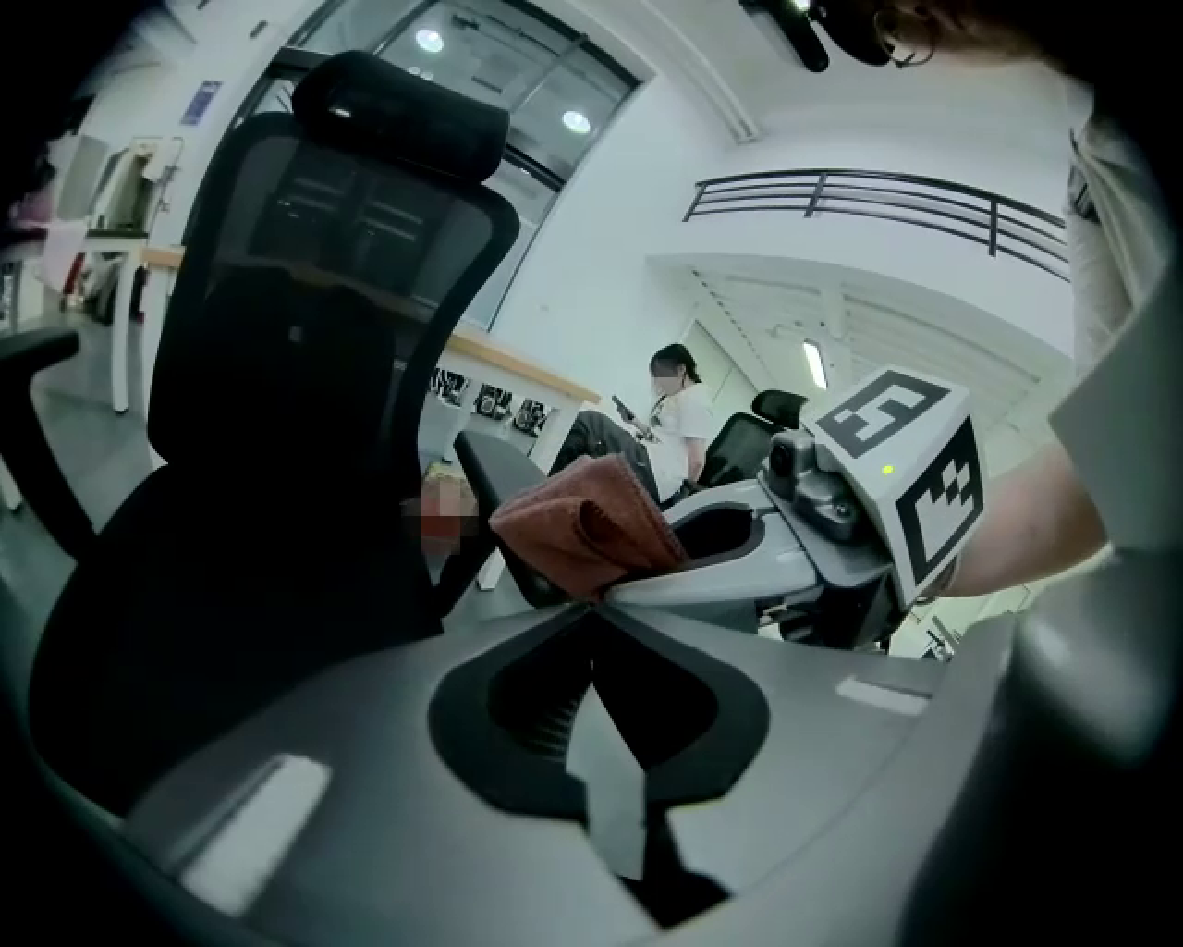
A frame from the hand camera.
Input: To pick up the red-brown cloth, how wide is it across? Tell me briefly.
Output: About 7.2 centimeters across.
